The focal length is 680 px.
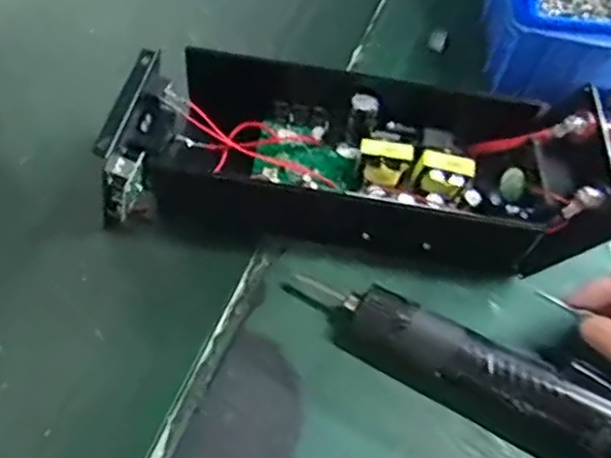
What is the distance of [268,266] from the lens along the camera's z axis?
449mm

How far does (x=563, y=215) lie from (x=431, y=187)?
8.7cm

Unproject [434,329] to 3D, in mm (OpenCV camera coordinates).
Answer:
(75, 59, 397)

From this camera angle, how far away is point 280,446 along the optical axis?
389 mm

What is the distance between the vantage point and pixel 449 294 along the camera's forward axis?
17.62 inches

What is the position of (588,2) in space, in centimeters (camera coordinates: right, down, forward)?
(19.4, -15.6, 47.4)

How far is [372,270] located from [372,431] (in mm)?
104

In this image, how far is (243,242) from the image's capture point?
0.461 meters

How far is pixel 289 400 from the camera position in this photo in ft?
1.317

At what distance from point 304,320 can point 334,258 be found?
0.048 metres

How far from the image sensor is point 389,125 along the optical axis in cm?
47.4

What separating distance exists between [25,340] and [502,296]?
0.309 metres

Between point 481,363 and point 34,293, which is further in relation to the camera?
point 34,293

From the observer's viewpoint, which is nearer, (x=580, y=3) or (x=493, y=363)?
(x=493, y=363)

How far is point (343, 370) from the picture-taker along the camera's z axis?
415 mm

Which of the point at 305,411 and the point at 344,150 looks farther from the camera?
the point at 344,150

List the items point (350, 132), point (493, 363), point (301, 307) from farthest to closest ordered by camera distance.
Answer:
point (350, 132)
point (301, 307)
point (493, 363)

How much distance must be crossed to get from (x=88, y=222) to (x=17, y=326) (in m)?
0.080

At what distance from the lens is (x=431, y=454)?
39.2 cm

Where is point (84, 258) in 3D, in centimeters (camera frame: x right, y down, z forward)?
(-14.7, 2.0, 44.4)

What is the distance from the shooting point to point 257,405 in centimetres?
39.9

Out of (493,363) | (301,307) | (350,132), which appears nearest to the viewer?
(493,363)

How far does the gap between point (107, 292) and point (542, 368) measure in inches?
10.75
